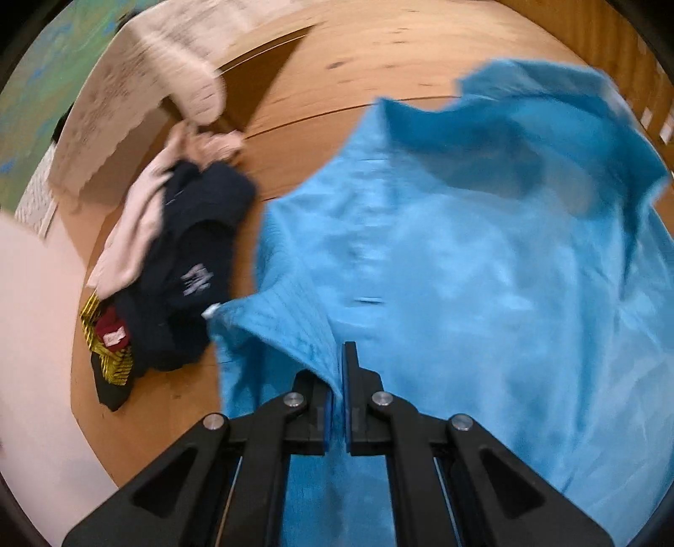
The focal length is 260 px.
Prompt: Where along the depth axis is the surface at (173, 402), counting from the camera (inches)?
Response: Roughly 10.2 in from the viewpoint.

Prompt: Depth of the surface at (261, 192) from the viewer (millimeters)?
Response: Its depth is about 296 mm.

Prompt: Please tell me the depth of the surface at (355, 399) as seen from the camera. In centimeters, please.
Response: Maybe 8.4 cm.

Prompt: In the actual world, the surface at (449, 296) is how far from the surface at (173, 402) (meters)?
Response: About 0.338 m apart.

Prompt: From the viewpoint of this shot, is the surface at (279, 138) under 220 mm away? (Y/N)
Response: N

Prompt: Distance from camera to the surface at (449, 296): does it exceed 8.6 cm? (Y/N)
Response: Y

